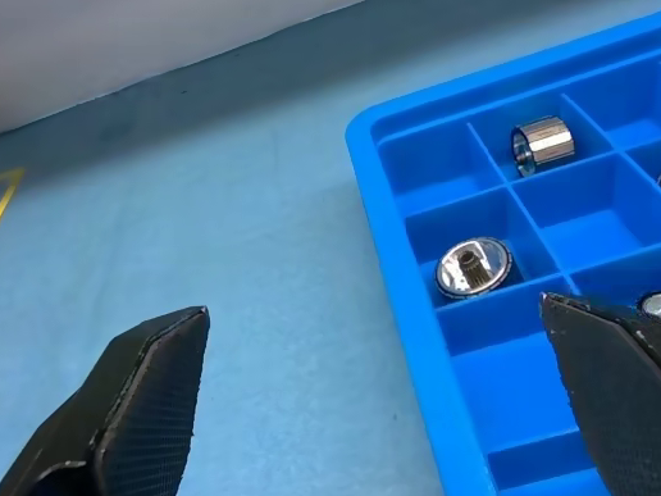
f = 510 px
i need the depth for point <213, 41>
About 56.4 cm
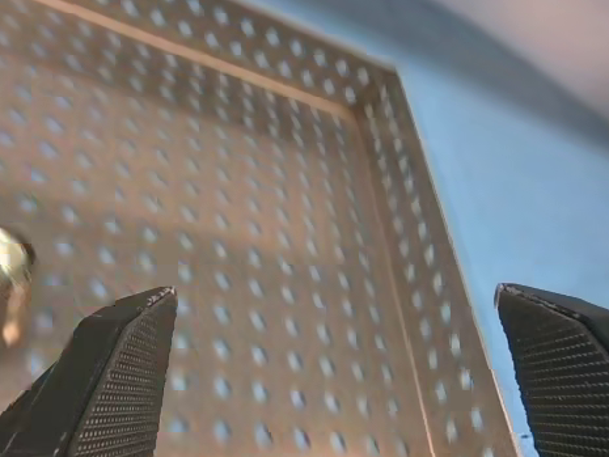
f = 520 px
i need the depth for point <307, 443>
About 19.0 cm
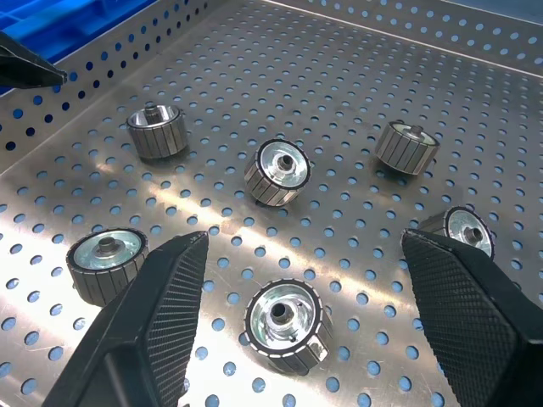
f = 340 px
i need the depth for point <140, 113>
About 24.0 cm
